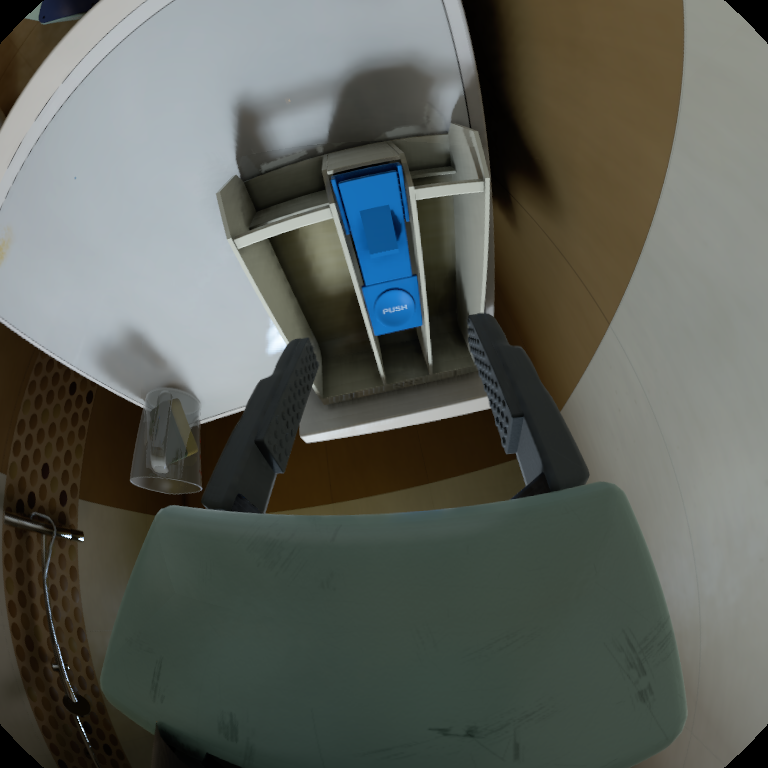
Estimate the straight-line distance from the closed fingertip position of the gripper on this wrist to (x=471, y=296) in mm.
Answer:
156

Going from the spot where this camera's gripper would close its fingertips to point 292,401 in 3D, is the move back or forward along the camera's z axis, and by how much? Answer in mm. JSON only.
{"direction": "back", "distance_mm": 29}

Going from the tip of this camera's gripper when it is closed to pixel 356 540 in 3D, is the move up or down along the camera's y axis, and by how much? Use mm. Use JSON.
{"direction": "down", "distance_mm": 43}

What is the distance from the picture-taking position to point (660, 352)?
0.182 m

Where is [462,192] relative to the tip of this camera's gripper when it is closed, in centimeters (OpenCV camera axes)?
(4.5, -9.6, 2.6)

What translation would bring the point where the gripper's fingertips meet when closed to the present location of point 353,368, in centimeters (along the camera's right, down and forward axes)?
(-3.5, 0.4, 19.5)

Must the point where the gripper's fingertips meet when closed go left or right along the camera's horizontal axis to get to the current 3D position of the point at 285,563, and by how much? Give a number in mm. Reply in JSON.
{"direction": "left", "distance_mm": 16}

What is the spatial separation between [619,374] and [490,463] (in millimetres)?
645

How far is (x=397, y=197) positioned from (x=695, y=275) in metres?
0.202

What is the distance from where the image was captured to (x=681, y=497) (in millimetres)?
170

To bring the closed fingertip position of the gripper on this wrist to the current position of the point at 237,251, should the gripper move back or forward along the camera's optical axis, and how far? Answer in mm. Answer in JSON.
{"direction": "forward", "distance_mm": 35}

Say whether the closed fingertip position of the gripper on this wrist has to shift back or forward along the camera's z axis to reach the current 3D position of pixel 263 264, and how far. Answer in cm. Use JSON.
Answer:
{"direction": "forward", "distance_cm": 7.7}

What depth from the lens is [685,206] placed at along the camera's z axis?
0.101m

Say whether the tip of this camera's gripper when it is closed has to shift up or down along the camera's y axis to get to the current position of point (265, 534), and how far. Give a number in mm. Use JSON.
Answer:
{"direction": "down", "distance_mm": 44}

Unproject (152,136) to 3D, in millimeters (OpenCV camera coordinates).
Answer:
(-166, -177, 125)

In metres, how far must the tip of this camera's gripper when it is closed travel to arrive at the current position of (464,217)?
0.148

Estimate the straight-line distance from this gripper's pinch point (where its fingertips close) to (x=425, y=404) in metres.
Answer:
0.178

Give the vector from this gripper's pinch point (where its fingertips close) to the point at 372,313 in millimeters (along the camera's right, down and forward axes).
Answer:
(-11, -33, 101)

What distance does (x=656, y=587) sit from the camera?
0.88 inches

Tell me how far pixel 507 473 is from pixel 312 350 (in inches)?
33.28
